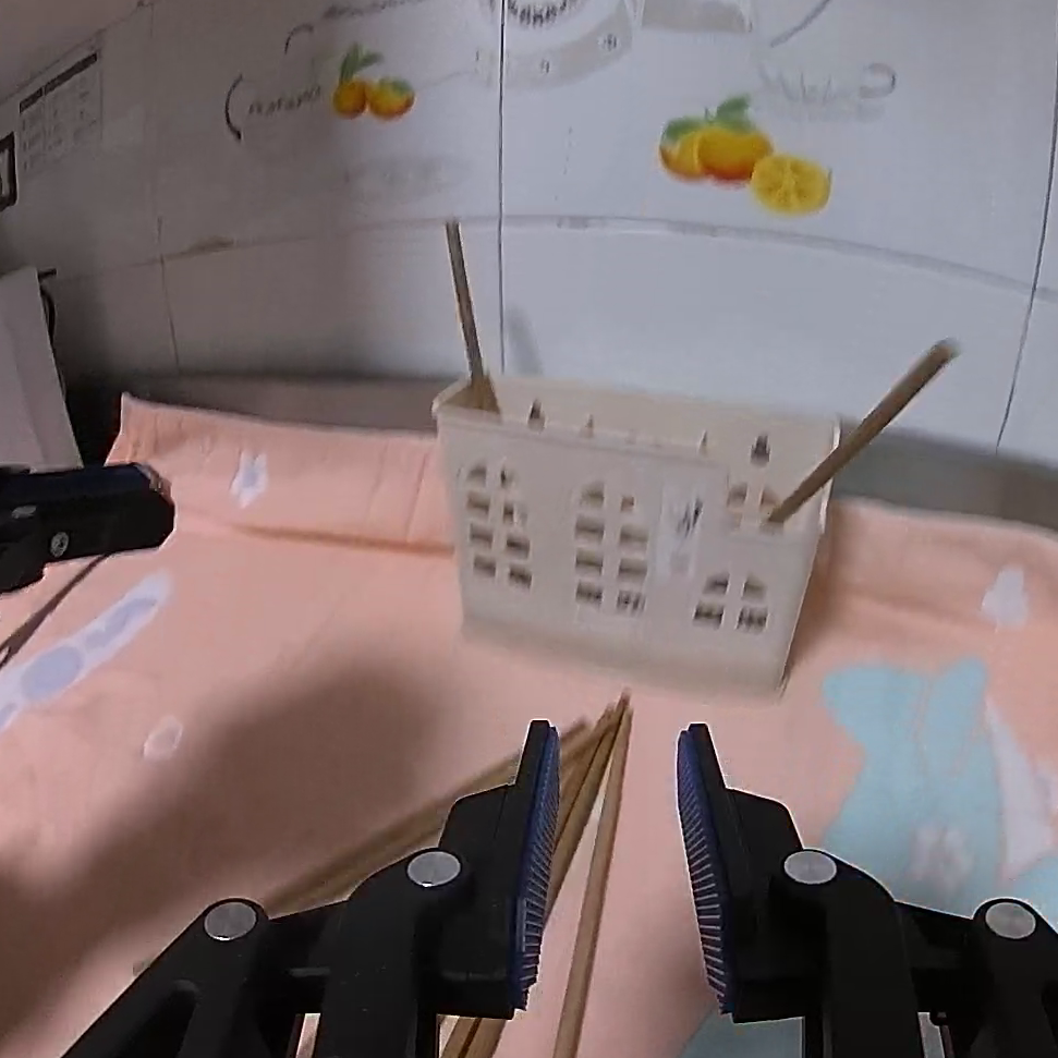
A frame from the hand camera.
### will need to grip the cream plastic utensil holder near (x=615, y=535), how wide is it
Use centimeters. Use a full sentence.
The cream plastic utensil holder near (x=615, y=535) is approximately 18.3 cm in width.

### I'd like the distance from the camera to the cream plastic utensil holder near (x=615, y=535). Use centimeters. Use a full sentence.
In camera coordinates, the cream plastic utensil holder near (x=615, y=535) has a depth of 31.5 cm.

